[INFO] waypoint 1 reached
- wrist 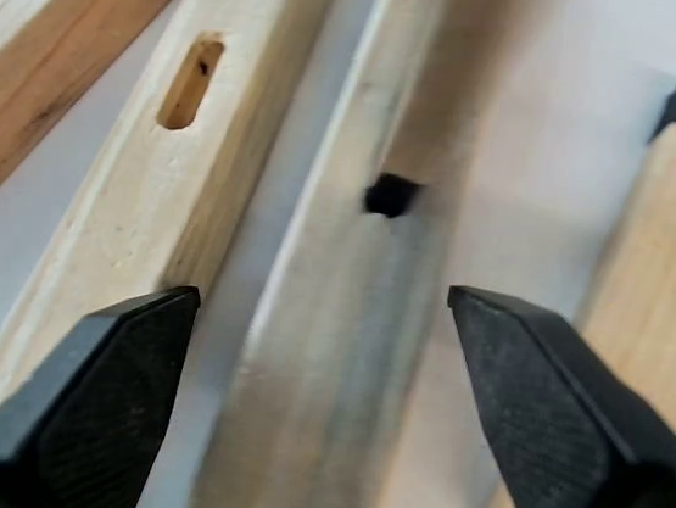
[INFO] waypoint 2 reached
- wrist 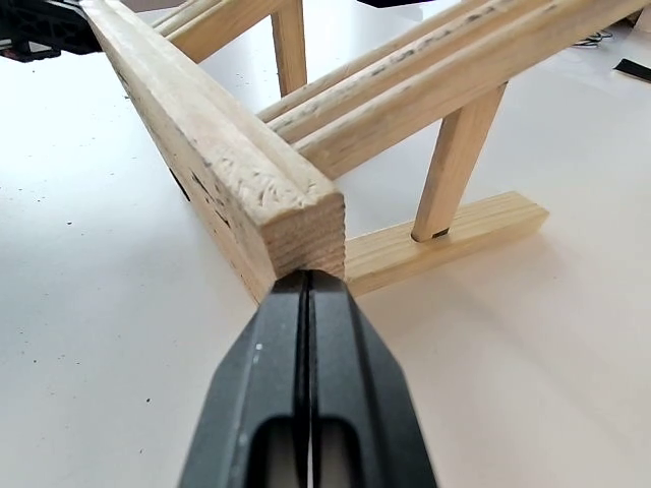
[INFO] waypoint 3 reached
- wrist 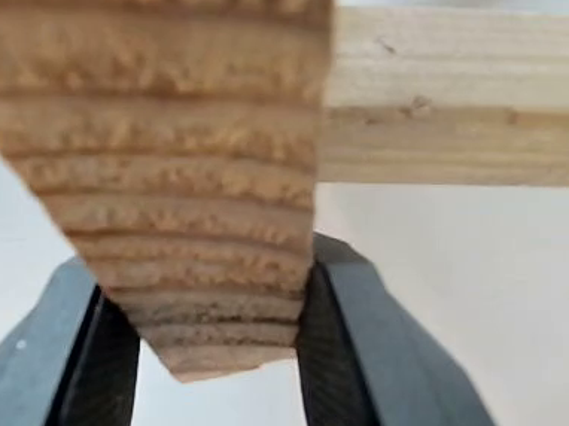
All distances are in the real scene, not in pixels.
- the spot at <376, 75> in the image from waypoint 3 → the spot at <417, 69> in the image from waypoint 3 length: 0.8 centimetres
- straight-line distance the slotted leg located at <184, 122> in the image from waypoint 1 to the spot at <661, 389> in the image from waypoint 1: 14.6 centimetres
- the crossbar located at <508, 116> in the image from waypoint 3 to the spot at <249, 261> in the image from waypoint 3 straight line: 5.9 centimetres
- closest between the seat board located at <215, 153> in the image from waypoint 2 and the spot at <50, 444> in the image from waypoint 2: the seat board located at <215, 153> in the image from waypoint 2
